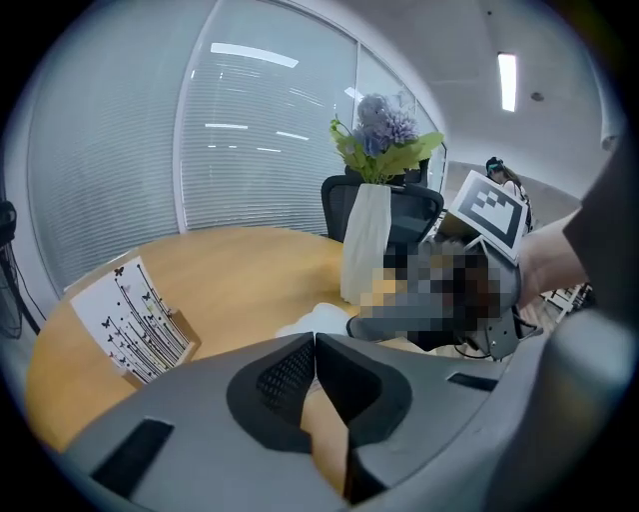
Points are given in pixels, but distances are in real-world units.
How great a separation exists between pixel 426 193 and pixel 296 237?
56.7 centimetres

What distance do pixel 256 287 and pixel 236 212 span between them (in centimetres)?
67.4

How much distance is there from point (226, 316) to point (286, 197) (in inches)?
33.71

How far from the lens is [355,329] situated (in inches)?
4.43

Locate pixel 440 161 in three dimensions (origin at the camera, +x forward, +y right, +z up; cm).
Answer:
(237.0, 257.9, 201.0)

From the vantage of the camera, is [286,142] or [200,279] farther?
[286,142]

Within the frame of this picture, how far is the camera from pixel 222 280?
30.6 cm

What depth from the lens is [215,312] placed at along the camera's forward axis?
0.717ft

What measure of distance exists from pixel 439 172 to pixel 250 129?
3704mm

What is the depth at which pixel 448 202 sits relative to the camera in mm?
2948

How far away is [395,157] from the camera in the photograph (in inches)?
6.15

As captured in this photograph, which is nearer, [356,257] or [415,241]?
[356,257]

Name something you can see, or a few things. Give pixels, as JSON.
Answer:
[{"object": "container", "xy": [317, 322]}]

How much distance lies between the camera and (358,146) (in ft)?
0.531

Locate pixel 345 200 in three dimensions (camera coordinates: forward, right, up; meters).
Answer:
(0.577, 0.106, 0.222)

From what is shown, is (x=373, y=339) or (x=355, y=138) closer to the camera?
(x=373, y=339)

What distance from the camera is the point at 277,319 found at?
226 millimetres

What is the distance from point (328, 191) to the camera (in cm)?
59.1
